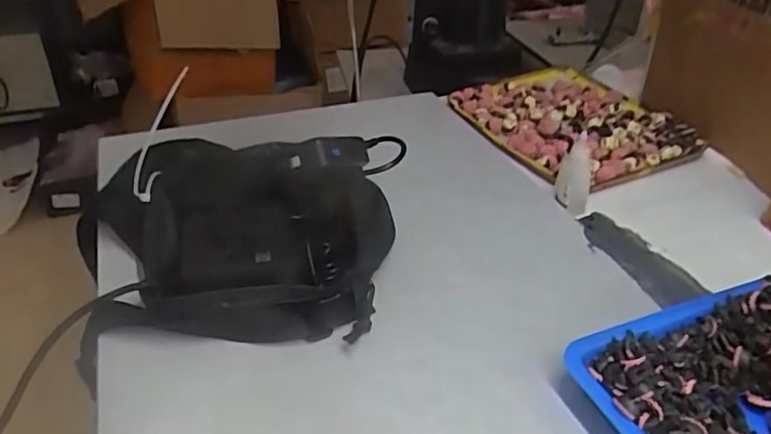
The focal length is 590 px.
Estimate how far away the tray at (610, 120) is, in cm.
68.6
